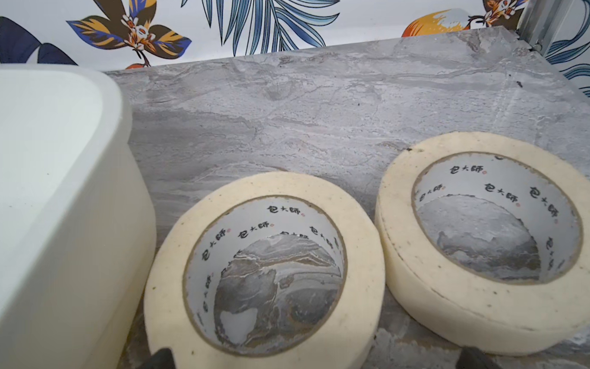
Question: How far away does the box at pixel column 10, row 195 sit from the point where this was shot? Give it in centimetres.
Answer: 25.7 cm.

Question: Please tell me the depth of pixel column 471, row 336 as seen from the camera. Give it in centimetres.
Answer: 12.4 cm.

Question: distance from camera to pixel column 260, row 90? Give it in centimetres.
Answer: 32.7 cm.

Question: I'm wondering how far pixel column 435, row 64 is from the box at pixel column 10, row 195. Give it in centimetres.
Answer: 41.7 cm.

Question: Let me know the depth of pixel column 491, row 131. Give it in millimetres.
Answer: 235 mm.

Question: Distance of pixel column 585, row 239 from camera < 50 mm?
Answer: Nope.

